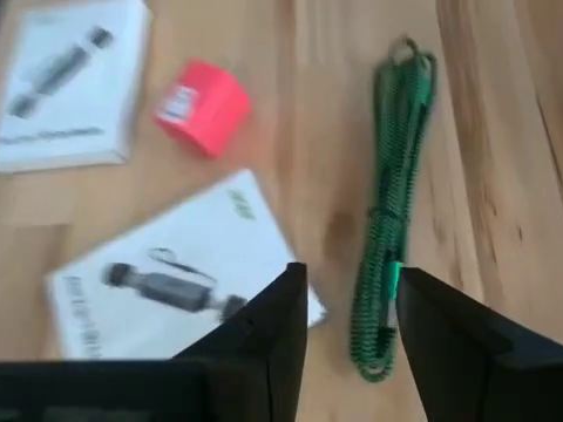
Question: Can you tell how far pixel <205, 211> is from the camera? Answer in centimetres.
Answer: Approx. 19.6 centimetres.

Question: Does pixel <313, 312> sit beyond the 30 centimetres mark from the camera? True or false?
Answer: False.

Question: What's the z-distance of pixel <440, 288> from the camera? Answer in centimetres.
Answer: Approx. 8.2 centimetres.

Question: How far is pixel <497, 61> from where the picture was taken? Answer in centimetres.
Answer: Approx. 20.3 centimetres.

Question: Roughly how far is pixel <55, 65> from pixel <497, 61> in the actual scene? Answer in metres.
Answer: Approx. 0.269 metres.

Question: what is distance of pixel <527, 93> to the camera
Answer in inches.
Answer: Approx. 7.6 inches.

